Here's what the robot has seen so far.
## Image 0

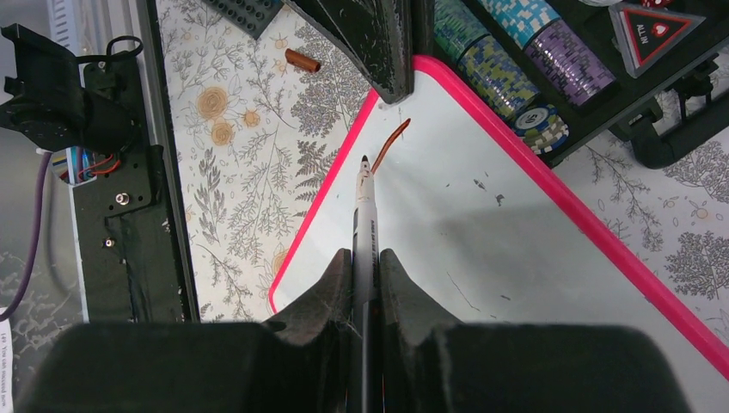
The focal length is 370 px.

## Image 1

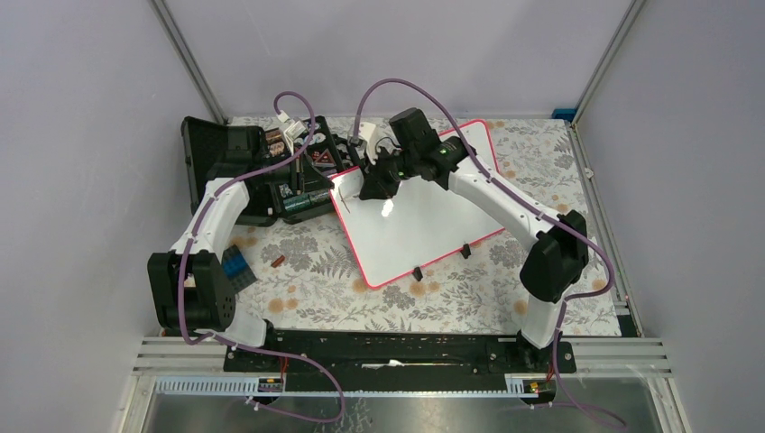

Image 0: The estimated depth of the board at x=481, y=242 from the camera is sixteen centimetres.
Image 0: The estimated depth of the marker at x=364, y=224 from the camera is fifteen centimetres.
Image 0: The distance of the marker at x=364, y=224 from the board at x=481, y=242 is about six centimetres.
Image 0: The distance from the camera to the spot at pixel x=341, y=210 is twenty-three centimetres.
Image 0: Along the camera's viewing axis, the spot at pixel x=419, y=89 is sixteen centimetres out.
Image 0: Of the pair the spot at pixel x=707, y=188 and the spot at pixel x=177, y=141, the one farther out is the spot at pixel x=177, y=141.
